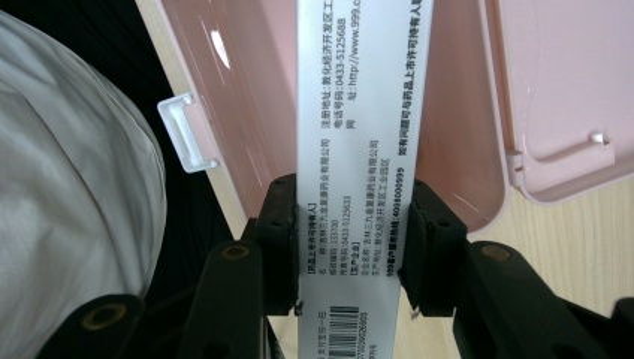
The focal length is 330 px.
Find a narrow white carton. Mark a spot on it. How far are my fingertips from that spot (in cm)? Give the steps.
Where the fingertips would meet: pixel (341, 204), depth ≈ 11.2 cm
Narrow white carton: pixel (364, 36), depth ≈ 7.6 cm
Forward = object depth − fingertip depth = 7.6 − 11.2 = -3.6 cm
Right of the fingertips ≈ 0.2 cm
Down from the fingertips ≈ -4.2 cm
Distance = √(forward² + right² + down²) = √((-3.6)² + 0.2² + (-4.2)²) = 5.5 cm
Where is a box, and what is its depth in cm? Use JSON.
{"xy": [530, 109], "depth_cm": 20.4}
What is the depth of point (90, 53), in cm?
33.5
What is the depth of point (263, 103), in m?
0.30
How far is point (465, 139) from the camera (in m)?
0.22
